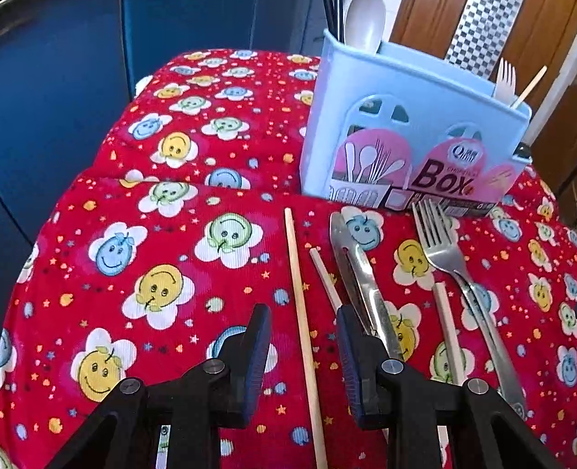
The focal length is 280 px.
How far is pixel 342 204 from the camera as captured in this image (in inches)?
7.92

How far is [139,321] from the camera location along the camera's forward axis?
0.432ft

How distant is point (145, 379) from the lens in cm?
11.5

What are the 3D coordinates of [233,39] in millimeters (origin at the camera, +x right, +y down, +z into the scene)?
(-180, -607, 724)

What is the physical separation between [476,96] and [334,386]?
0.183 m

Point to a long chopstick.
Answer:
[303, 328]

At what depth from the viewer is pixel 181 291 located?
14.7 centimetres

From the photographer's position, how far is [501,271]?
182 millimetres

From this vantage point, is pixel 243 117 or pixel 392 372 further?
pixel 243 117

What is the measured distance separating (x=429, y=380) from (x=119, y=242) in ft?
0.583

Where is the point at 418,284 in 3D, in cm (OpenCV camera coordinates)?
(8.3, 3.2, 16.6)

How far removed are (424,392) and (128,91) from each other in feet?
2.406

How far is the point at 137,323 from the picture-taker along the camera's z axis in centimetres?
13.1

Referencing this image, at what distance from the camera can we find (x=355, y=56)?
0.124 metres

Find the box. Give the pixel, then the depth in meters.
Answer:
[409,145], 0.161 meters

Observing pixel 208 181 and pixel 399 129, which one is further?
pixel 208 181

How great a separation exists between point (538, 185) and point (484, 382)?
0.393 meters

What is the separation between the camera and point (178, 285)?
0.487ft

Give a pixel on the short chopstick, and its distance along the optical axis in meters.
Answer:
(323, 276), 0.159 meters

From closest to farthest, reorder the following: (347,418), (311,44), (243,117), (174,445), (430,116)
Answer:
(174,445), (347,418), (430,116), (243,117), (311,44)
